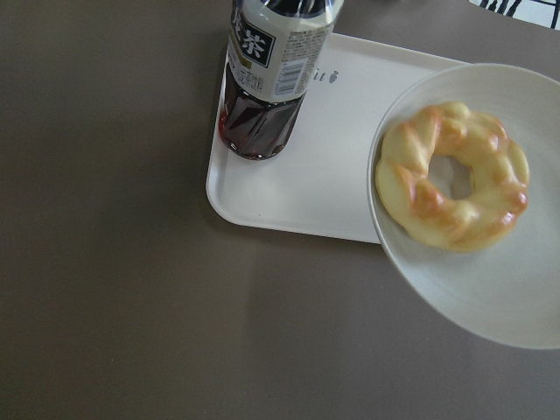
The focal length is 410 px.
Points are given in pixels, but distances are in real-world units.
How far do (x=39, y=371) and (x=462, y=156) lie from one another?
1.125 feet

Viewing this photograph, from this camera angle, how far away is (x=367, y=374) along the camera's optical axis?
0.342 m

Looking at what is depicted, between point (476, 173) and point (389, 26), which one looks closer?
point (476, 173)

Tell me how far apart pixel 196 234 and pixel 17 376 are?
0.165 m

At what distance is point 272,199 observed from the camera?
372 millimetres

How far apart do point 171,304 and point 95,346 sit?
2.45 inches

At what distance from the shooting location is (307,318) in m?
0.347

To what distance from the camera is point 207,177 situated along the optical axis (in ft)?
1.167

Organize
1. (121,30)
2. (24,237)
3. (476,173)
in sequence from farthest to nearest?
(121,30) → (24,237) → (476,173)

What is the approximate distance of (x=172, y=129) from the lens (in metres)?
0.375

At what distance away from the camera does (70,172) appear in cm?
34.6

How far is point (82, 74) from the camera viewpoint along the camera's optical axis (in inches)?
14.75

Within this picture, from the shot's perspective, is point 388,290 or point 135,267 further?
point 388,290

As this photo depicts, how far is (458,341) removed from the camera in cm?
36.7

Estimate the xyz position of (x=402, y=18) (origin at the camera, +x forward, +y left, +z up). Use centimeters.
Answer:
(47.1, -14.2, 22.4)

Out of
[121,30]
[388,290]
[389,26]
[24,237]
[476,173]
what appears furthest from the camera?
[389,26]

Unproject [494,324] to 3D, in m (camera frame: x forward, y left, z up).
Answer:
(0.258, -0.136, -0.071)

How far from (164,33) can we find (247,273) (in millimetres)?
252

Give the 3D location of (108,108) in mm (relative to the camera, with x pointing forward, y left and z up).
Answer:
(370, 157, 94)

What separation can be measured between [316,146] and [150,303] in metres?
0.208

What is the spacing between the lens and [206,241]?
13.79 inches

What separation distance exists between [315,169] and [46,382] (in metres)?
0.279

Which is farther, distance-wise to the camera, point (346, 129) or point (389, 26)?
point (389, 26)
